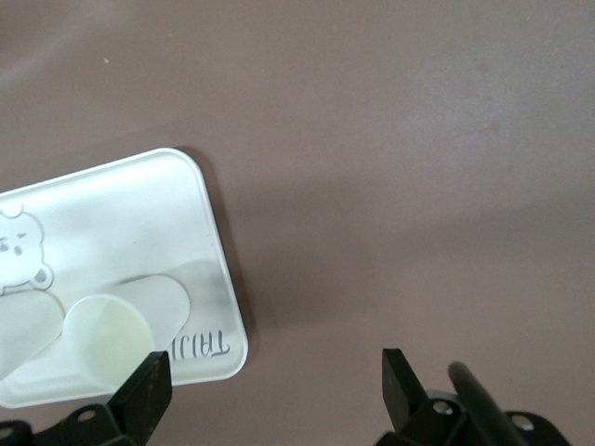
How far the fingers are from the tray seen at column 108, row 225?
Answer: 254 mm.
Left/right offset of the cup seen at column 106, row 341 with respect to the end effector?
Answer: 139 mm to the left.
From the tips of the fingers, how far forward along the approach axis is the cup seen at column 106, row 341?
Answer: 111 mm.
